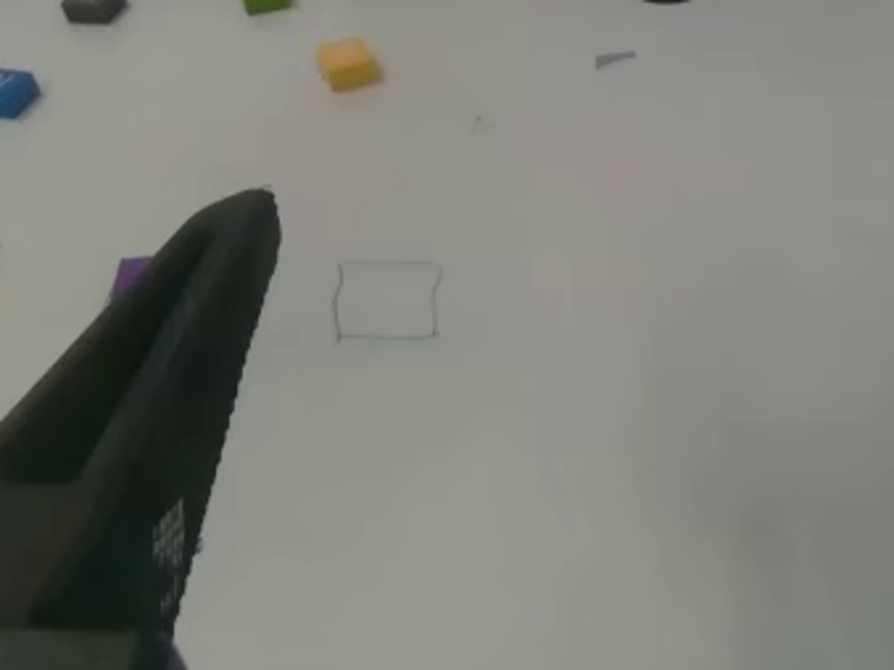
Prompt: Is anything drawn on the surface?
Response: Yes, a rough four-sided outline is drawn on it.

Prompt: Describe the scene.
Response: A pale, mostly bare surface has a thin hand-drawn box outline near the middle. Small coloured blocks, including yellow-orange, blue, green and purple ones, sit towards the top and left. A dark gripper finger reaches in from the lower left.

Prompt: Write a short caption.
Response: A dark gripper finger hovers over a pale surface with scattered colourful blocks and a sketched outline.

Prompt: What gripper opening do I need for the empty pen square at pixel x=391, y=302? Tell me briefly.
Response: Looks like 48 millimeters.

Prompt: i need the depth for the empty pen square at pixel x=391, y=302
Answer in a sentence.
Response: I'd say 409 millimeters.

